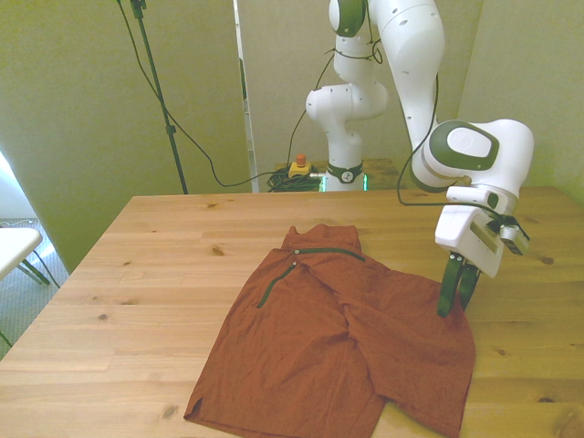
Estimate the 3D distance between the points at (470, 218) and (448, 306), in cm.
14.4
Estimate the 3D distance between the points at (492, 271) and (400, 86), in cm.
39.1
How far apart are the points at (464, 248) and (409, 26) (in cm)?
40.0
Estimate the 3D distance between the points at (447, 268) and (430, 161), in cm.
18.4
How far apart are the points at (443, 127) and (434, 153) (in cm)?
4.7
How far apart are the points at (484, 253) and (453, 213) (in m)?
0.111
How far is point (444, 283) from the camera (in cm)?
57.9
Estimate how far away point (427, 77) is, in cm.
69.0
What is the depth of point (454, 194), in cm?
56.8
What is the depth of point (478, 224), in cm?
57.4
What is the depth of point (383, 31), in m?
0.680
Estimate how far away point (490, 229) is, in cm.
59.1
